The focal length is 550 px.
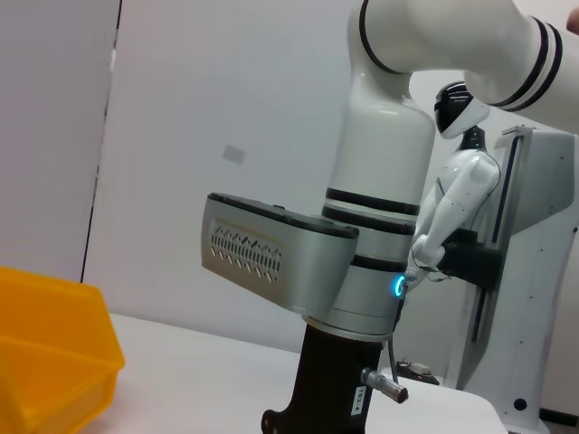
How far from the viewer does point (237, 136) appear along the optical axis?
2.594 feet

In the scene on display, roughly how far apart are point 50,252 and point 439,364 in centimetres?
192.7

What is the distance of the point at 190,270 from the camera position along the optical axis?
0.815m

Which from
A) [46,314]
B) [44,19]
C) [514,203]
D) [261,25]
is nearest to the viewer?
[46,314]

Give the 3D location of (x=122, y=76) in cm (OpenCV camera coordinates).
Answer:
(-23.1, -20.6, 79.6)

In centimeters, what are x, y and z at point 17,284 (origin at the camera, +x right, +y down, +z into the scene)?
(-23.7, 5.8, 49.7)

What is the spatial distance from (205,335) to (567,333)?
2437mm

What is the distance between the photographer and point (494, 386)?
2.033 meters

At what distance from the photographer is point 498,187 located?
6.443 feet

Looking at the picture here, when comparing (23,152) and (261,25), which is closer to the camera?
(23,152)

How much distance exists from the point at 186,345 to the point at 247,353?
82 millimetres

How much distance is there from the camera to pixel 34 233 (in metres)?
0.713

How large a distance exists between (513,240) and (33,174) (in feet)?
5.607

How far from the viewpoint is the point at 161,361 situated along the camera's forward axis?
26.30 inches

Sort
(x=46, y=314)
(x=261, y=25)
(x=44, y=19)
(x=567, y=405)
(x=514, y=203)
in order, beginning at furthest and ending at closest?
(x=567, y=405)
(x=514, y=203)
(x=261, y=25)
(x=44, y=19)
(x=46, y=314)

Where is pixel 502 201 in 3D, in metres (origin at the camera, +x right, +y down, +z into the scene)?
(0.772, -0.065, 1.961)

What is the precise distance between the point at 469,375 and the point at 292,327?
1.472 m

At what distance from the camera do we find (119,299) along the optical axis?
0.828 meters

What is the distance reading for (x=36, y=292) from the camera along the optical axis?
49.4 cm

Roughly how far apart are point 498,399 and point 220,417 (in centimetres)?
177.5

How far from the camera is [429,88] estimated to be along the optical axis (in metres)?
2.405

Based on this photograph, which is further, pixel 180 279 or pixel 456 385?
pixel 456 385
